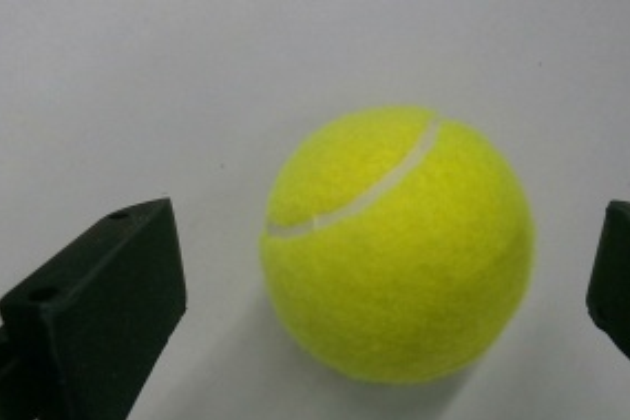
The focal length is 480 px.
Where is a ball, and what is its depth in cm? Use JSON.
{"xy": [396, 246], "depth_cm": 9.0}
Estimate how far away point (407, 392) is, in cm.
14.2
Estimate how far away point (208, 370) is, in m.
0.138
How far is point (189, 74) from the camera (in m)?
0.168
